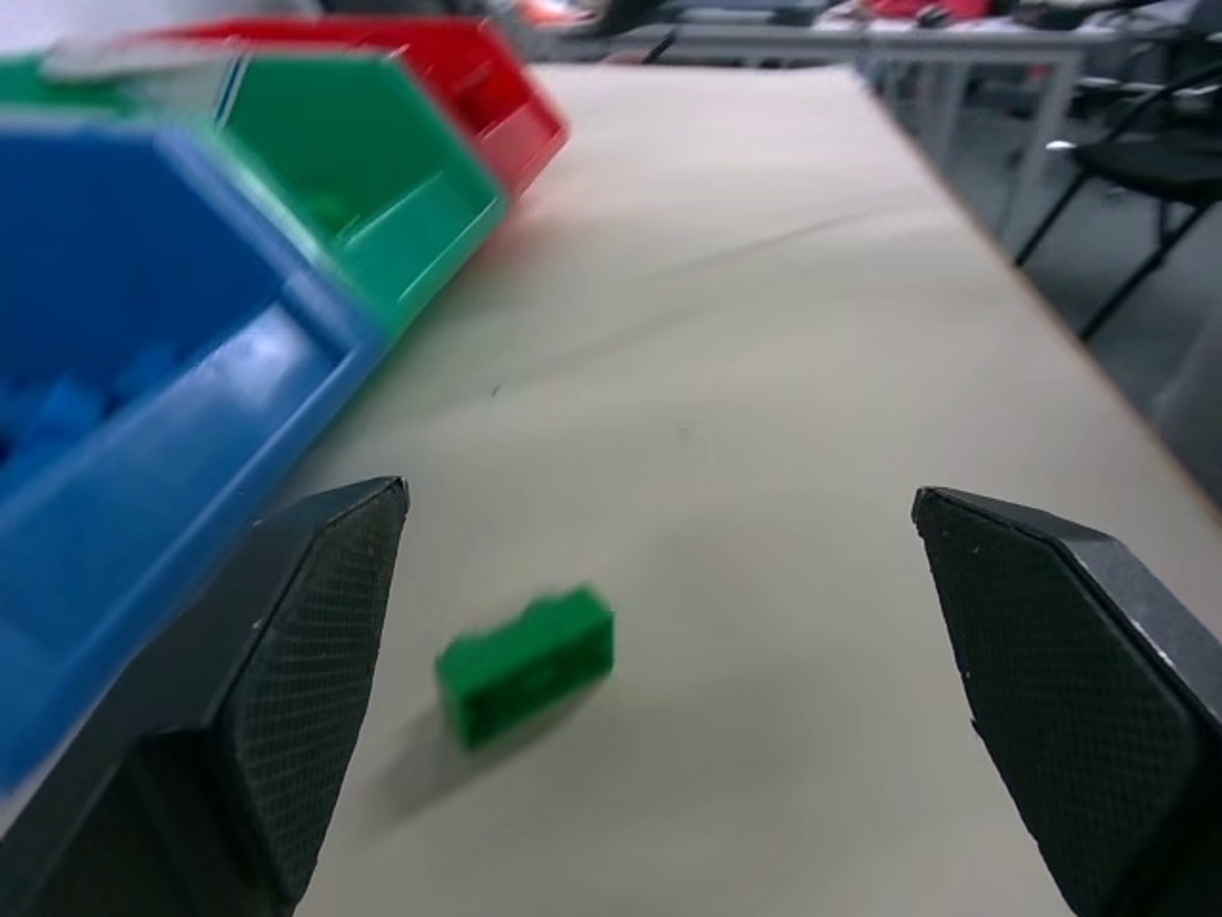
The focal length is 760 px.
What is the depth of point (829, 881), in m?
0.109
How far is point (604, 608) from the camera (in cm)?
13.6
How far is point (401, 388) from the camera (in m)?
0.226
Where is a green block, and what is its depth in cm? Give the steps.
Pixel: (499, 677)
Edge pixels: (445, 705), (609, 611)
Span in pixels = sqrt((609 - 445)^2 + (705 - 611)^2) = 189 px
Real span: about 3.2 cm
Distance from the camera = focal length * real span / span in pixels = 760 * 3.2 / 189 = 12.9 cm
